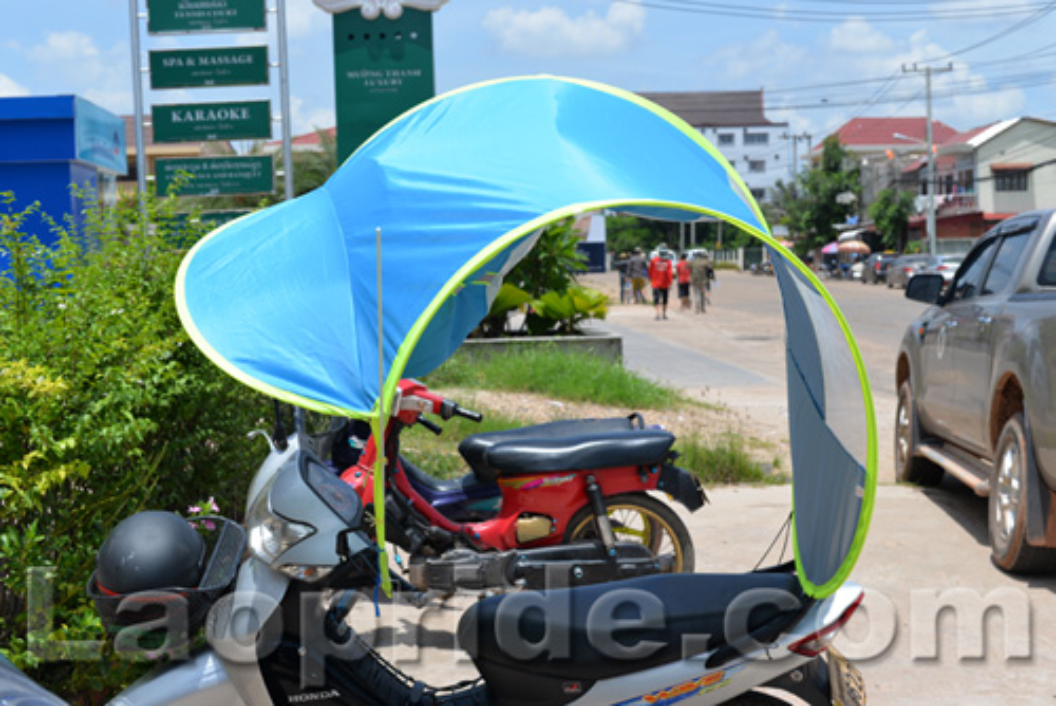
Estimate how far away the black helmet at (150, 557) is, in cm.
325.4
